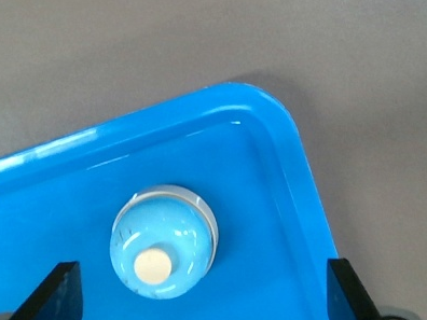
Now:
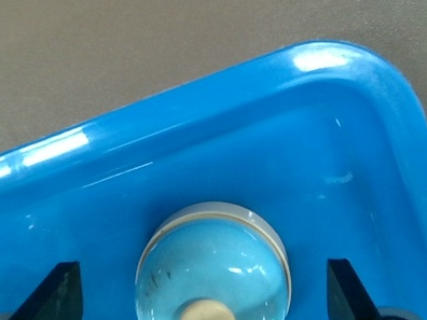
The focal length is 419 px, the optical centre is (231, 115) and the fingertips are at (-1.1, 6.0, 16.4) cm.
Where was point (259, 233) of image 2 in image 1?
[194, 208]
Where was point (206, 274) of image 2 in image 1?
[156, 233]
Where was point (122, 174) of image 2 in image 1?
[107, 162]
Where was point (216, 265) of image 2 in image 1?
[163, 227]
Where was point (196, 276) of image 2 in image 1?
[149, 234]
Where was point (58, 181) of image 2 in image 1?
[60, 168]
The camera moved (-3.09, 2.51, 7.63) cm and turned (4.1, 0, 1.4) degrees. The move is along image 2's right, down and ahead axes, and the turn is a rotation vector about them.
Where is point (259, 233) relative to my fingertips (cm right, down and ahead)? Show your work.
In image 1: (194, 208)
Lens distortion: small
With the camera's turn undone = (194, 208) rotated by (-4.1, 0, -1.4) degrees = (196, 241)
Parallax in x = 196 - 259 = -63 px
Pixels from centre = 196 - 231 = -35 px
Depth = (focal length * move right - pixels from centre * move ahead) / parallax = (419 * (-3.09) - (-35) * 7.63) / (-63) = (-1294.71 - (-267.05)) / (-63) = -1027.66 / (-63) = 16.3 cm
Right of the camera = (x - centre x) * depth / focal length = (259 - 231) * 16.3 / 419 = 1.1 cm
Down from the camera = (y - centre y) * depth / focal length = (233 - 115) * 16.3 / 419 = 4.6 cm
Offset = (right, down, depth) - fingertips = (1.1, 4.6, 16.3) - (-1.1, 6.0, 16.4) = (2.2, -1.4, -0.1) cm
Would the fingertips close on that exact spot? maybe
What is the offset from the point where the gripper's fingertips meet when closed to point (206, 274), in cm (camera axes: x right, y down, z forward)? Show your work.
In image 1: (156, 233)
Lens distortion: small
With the camera's turn undone = (156, 233) rotated by (-4.1, 0, -1.4) degrees = (158, 268)
Parallax in x = 158 - 206 = -48 px
Pixels from centre = 158 - 231 = -73 px
Depth = (focal length * move right - pixels from centre * move ahead) / parallax = (419 * (-3.09) - (-73) * 7.63) / (-48) = (-1294.71 - (-556.99)) / (-48) = -737.72 / (-48) = 15.4 cm
Right of the camera = (x - centre x) * depth / focal length = (206 - 231) * 15.4 / 419 = -0.9 cm
Down from the camera = (y - centre y) * depth / focal length = (274 - 115) * 15.4 / 419 = 5.8 cm
Offset = (right, down, depth) - fingertips = (-0.9, 5.8, 15.4) - (-1.1, 6.0, 16.4) = (0.2, -0.2, -1.0) cm
Would the fingertips close on that exact spot? yes
